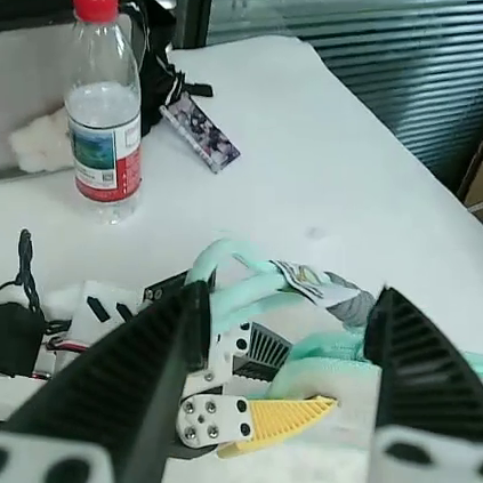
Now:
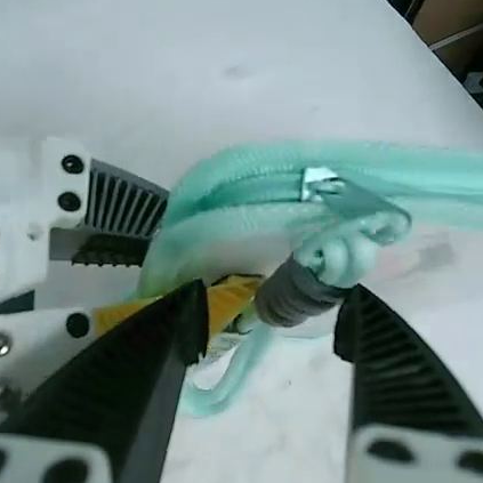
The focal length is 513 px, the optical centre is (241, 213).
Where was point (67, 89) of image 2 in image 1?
[197, 247]
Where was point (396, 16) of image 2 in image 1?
[444, 187]
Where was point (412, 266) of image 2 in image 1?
hidden
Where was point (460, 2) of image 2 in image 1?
out of view
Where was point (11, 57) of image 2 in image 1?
[161, 226]
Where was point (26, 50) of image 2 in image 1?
[170, 221]
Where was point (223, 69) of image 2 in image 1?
[306, 230]
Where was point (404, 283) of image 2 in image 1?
hidden
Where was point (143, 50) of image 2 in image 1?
[248, 219]
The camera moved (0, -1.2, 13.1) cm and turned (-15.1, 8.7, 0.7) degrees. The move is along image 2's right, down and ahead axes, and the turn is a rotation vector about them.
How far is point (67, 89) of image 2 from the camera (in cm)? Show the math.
Same point in image 1: (197, 247)
Lens distortion: small
With the camera's turn undone = (197, 247) rotated by (15.1, -8.7, -0.7) degrees = (114, 110)
Shift in x = 114 - 67 = 47 px
Pixels from centre = 114 - 241 = -127 px
Depth = (focal length * move right - pixels from centre * move ahead) / shift = (513 * 0 - (-127) * 13.1) / 47 = (0 - (-1663.7)) / 47 = 1663.7 / 47 = 35.4 cm
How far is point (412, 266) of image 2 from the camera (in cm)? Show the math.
Same point in image 1: hidden, so can't triangulate
Depth: about 36.7 cm
